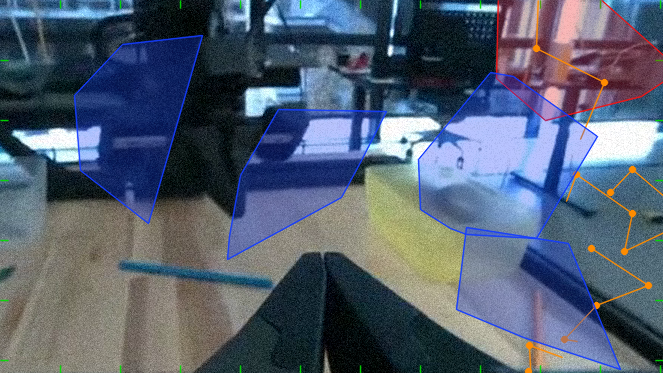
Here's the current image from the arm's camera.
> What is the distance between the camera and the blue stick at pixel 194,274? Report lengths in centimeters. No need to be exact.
48
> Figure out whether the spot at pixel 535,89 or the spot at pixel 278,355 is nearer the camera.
spot at pixel 278,355
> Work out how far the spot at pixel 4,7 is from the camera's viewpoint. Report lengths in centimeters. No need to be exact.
294
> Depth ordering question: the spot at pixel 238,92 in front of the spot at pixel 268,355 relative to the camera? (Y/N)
N
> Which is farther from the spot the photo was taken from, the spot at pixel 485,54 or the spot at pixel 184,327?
spot at pixel 485,54
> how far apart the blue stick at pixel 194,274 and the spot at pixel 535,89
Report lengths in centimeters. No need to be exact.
287
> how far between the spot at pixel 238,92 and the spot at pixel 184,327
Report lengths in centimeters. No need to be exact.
21
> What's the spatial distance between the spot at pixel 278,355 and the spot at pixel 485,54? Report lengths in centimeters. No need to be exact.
265
